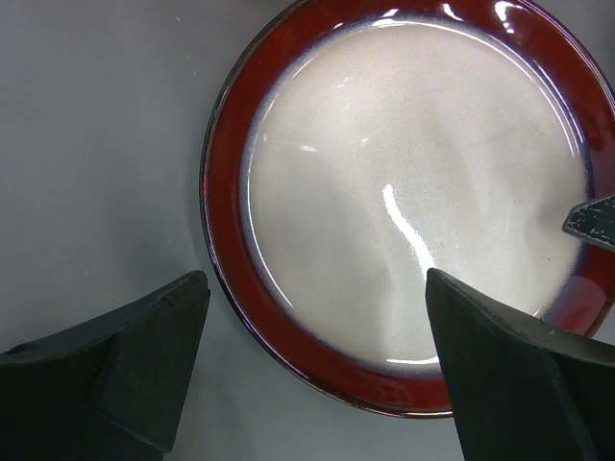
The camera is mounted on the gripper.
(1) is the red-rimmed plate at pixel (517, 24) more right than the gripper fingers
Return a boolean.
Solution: true
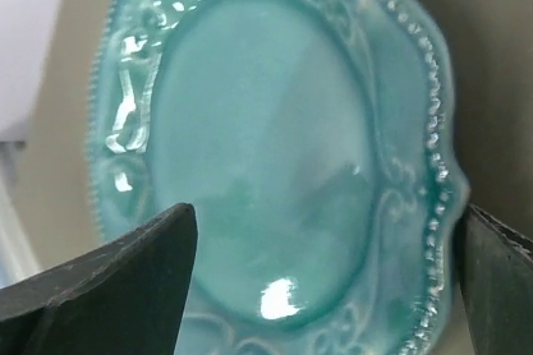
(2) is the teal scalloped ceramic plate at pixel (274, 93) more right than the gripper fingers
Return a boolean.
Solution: false
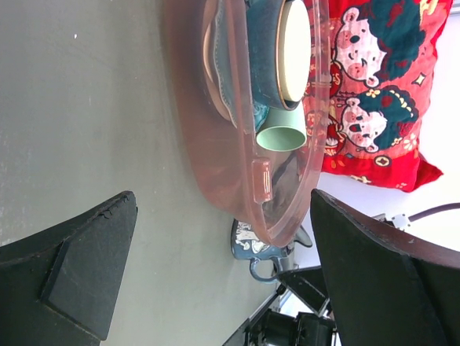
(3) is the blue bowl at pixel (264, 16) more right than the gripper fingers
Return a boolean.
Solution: true
